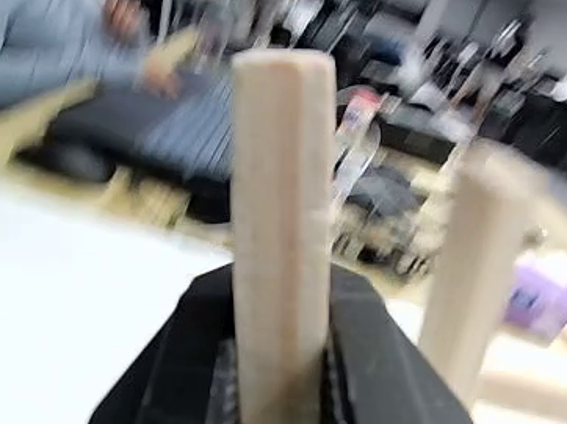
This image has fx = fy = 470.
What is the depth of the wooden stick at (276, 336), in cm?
6.8
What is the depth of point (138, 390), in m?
0.062
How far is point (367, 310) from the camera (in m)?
0.075
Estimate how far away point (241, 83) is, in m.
0.061
